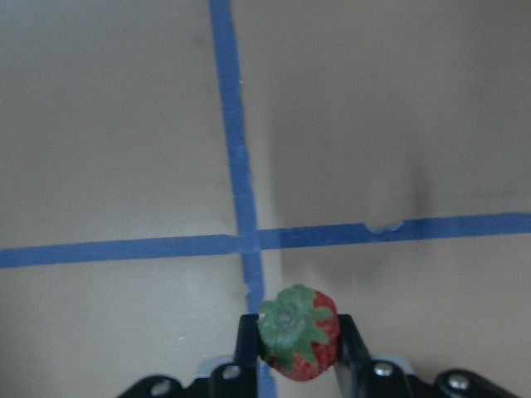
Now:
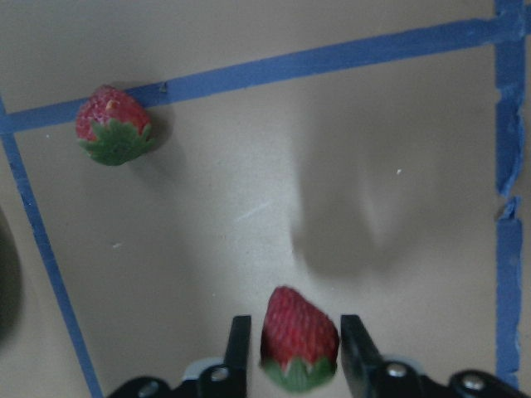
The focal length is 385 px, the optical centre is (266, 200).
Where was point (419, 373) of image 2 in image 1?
on the gripper
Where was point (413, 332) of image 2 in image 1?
out of view
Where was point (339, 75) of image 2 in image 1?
[123, 264]
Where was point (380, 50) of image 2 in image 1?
[154, 249]
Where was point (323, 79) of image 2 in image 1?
[109, 265]
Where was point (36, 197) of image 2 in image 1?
out of view
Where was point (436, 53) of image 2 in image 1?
[198, 255]
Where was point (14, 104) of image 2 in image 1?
out of view
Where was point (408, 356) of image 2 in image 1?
out of view
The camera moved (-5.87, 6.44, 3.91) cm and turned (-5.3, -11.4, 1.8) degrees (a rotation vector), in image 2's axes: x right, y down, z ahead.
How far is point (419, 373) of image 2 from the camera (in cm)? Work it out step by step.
In image 1: it moves with the camera, so can't triangulate
Depth by eye ≈ 11.2 cm
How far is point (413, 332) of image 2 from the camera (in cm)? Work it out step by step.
In image 1: out of view, so can't triangulate
Depth by eye ≈ 18.1 cm
